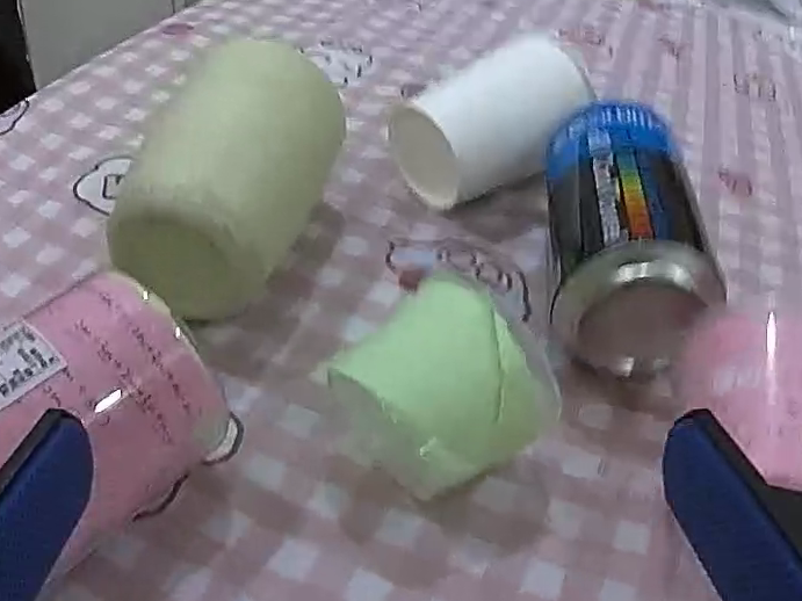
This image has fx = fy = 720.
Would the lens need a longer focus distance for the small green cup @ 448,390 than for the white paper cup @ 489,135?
no
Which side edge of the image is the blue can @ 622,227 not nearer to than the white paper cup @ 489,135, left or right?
left
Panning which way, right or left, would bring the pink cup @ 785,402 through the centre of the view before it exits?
right
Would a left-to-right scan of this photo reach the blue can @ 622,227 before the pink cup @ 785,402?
yes
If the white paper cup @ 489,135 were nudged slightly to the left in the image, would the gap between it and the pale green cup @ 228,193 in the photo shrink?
yes
